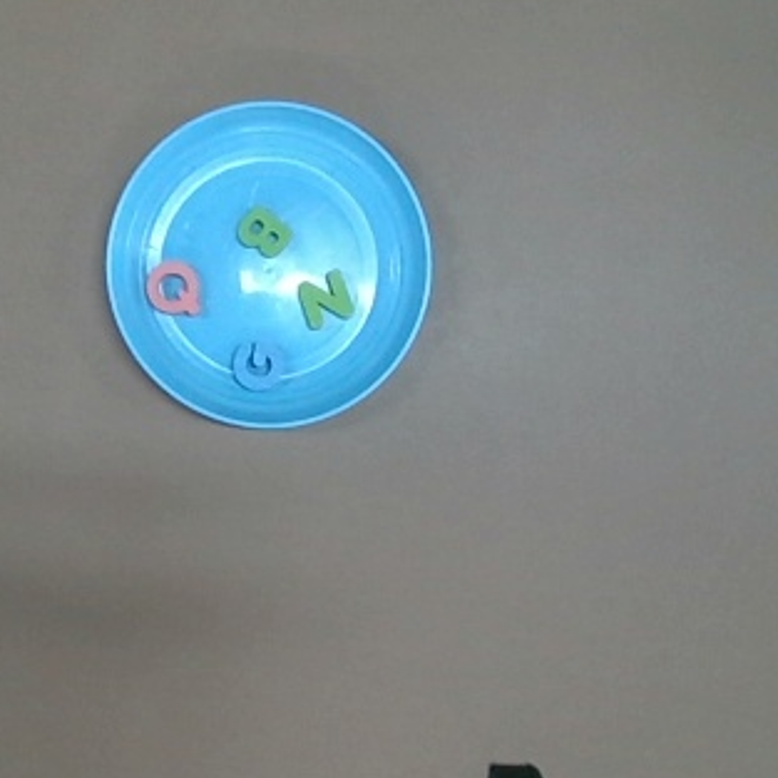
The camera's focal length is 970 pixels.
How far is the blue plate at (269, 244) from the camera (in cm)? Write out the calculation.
Real size ~ 19.7 cm
Edges: (269, 103), (269, 426)
Apparent size = 426 - 103 = 323 px
Depth = focal length * real size / apparent size = 970 * 19.7 / 323 = 59.2 cm
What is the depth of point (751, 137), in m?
0.607
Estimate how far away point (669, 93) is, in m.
0.605
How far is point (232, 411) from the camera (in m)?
0.595
